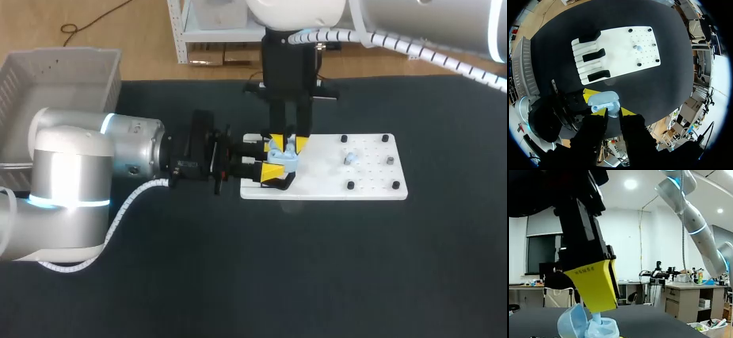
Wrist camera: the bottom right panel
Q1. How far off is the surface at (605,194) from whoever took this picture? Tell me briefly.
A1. Estimated at 8.7 ft.

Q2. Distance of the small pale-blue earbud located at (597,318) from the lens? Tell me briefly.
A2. About 0.3 ft from the camera.

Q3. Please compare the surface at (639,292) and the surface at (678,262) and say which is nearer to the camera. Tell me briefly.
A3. The nearer one is the surface at (639,292).

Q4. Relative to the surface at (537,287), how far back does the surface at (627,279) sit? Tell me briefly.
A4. Around 3.0 ft deeper.

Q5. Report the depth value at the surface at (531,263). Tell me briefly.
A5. Somewhere near 9.1 ft.

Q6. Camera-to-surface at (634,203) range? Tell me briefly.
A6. The depth is 9.9 ft.

